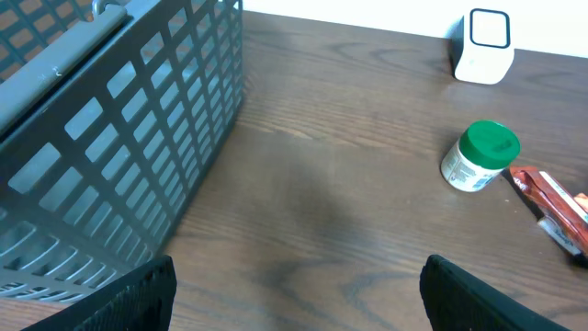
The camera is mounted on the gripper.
(1) Depth-wise, point (x=39, y=204) or point (x=484, y=17): which comes first? Answer in a sentence.
Solution: When point (x=39, y=204) and point (x=484, y=17) are compared by distance to the camera, the closer is point (x=39, y=204).
(2) Depth-wise, point (x=215, y=308) or point (x=552, y=136): which comes first? Answer in a sentence.
Solution: When point (x=215, y=308) and point (x=552, y=136) are compared by distance to the camera, the closer is point (x=215, y=308).
(3) Depth-wise, point (x=18, y=146) or point (x=307, y=166): which comes first? Answer in a sentence.
Solution: When point (x=18, y=146) and point (x=307, y=166) are compared by distance to the camera, the closer is point (x=18, y=146).
(4) What's the range from the camera to point (x=161, y=176)? [cm] Answer in a sentence.
Solution: From the viewpoint of this photo, point (x=161, y=176) is 27.7 cm away.
(5) Distance from point (x=18, y=146) to point (x=484, y=17)? [cm] Answer in a sentence.
Solution: A straight line from point (x=484, y=17) to point (x=18, y=146) would be 67.6 cm long.
(6) Length of the straight line joining point (x=39, y=204) and point (x=552, y=136)? [cm] Answer in a sentence.
Solution: The distance separating point (x=39, y=204) and point (x=552, y=136) is roughly 65.9 cm.
(7) How far is it from point (x=161, y=176) over to point (x=307, y=166)? [cm] Answer in a sentence.
Solution: Point (x=307, y=166) lies at a distance from point (x=161, y=176) of about 21.6 cm.
